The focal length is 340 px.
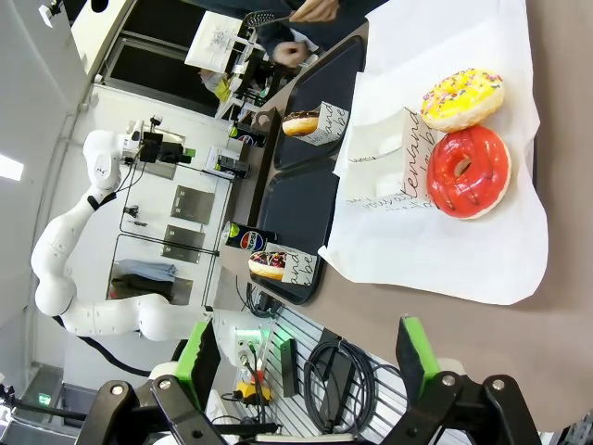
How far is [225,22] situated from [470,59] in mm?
2437

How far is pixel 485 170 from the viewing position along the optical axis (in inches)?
10.29

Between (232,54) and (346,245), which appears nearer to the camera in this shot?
(346,245)

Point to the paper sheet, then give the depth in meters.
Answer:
(444, 250), 0.312 meters

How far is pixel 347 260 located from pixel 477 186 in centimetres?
20.5

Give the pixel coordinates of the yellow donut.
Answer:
(462, 97)

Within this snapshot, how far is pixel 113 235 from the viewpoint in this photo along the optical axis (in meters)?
3.69

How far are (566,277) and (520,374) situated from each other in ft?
0.29

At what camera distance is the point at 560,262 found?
8.46 inches

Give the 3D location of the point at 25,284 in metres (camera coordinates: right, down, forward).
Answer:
(-3.095, 0.626, 2.886)

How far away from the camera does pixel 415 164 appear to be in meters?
0.33

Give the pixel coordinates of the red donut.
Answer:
(471,171)

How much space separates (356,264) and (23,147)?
308.1cm

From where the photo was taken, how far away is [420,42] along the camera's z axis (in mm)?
407

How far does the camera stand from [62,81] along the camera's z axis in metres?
2.40

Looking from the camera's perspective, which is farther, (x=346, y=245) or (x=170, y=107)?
(x=170, y=107)

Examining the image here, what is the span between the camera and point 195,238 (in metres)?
4.16

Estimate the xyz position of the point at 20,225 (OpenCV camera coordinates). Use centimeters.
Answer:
(-274.4, -3.4, 252.1)

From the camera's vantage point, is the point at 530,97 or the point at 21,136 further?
the point at 21,136

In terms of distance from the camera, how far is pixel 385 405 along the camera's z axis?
524 mm
